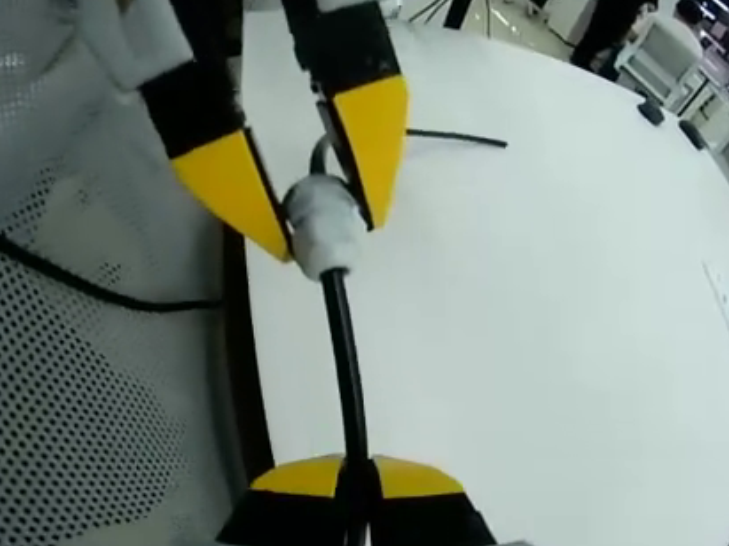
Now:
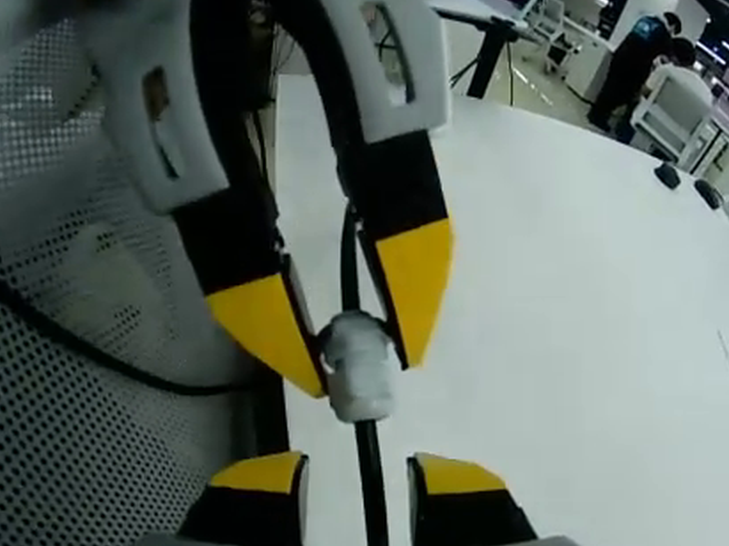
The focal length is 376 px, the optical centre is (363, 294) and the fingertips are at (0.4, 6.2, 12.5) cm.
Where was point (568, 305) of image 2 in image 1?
[546, 228]
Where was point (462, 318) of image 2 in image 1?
[432, 241]
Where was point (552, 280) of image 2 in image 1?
[529, 202]
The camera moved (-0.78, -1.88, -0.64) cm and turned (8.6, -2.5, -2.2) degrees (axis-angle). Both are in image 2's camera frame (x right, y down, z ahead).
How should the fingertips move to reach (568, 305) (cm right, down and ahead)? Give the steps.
Match in image 1: (546, 228)
Lens distortion: too large to triangulate
Depth ≈ 30.4 cm
Right of the camera ≈ 18.6 cm
Down from the camera ≈ 1.1 cm
From the fingertips = (right, down, depth) - fingertips = (18.6, 1.1, 30.4) - (0.4, 6.2, 12.5) = (18.2, -5.1, 17.9) cm
If I closed now, would that point be between the fingertips? no
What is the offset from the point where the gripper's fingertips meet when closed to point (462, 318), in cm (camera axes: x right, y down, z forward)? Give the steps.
Match in image 1: (432, 241)
Lens distortion: too large to triangulate
Depth ≈ 27.3 cm
Right of the camera ≈ 7.4 cm
Down from the camera ≈ 1.8 cm
From the fingertips = (right, down, depth) - fingertips = (7.4, 1.8, 27.3) - (0.4, 6.2, 12.5) = (7.0, -4.4, 14.8) cm
If I closed now, would that point be between the fingertips? no
